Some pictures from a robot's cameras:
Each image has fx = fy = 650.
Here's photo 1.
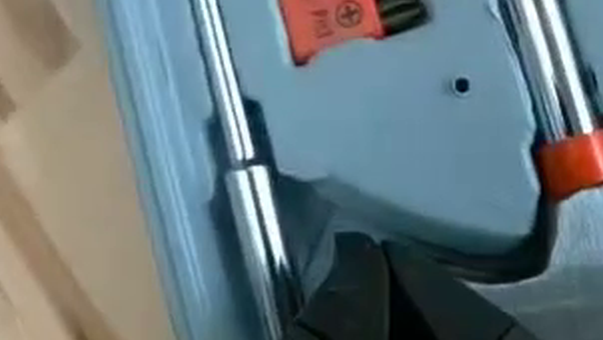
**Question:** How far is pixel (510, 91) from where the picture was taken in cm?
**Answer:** 10.9 cm

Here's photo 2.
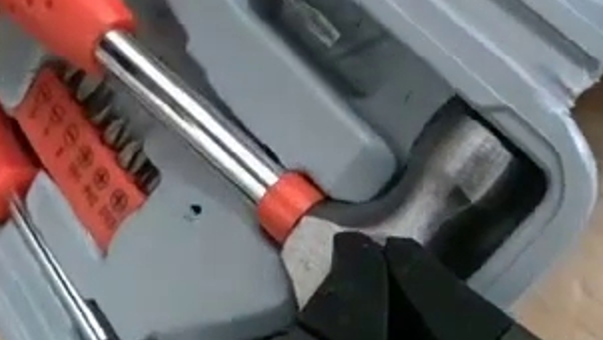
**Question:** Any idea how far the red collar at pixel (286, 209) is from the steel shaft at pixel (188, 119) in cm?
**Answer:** 2.6 cm

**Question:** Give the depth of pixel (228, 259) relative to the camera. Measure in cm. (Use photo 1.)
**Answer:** 12.1 cm

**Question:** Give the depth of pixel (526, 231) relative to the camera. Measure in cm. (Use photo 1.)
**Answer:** 10.8 cm

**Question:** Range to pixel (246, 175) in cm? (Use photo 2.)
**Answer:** 11.6 cm

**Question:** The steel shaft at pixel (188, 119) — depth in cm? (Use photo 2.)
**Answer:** 12.1 cm

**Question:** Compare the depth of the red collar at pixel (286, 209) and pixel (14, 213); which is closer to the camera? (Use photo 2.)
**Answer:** The red collar at pixel (286, 209)

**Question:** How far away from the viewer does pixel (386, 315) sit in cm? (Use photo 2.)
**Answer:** 7.9 cm

